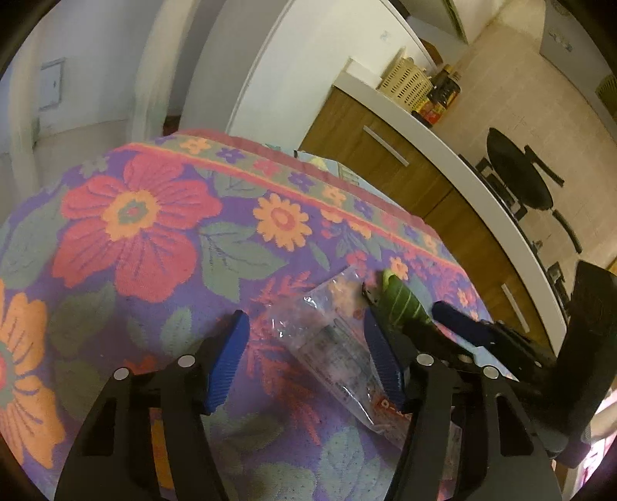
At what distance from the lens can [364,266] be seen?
19.9cm

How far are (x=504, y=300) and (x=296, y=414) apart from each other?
51.9cm

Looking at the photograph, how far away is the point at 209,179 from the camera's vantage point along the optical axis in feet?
0.580

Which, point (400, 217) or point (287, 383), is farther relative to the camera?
point (400, 217)

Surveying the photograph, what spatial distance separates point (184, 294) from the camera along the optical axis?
0.117 m

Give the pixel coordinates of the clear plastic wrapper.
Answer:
[335,342]

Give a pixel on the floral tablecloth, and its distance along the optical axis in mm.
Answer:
(135, 239), 118 mm

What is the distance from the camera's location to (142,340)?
91 millimetres

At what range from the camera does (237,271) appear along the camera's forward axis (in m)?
0.142

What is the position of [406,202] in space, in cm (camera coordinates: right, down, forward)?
(22.2, -12.0, 49.8)

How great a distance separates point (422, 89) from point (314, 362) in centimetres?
82.9

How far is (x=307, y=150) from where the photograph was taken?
0.644 metres

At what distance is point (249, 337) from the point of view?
0.120 meters

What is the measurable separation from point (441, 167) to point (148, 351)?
52.6 cm

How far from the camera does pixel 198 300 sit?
4.69 inches

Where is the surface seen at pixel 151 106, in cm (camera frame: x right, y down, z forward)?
(-48.0, -45.5, 49.8)

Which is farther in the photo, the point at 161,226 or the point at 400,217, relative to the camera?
the point at 400,217

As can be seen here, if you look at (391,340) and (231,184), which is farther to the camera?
(231,184)

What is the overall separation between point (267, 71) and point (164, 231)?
0.425 metres
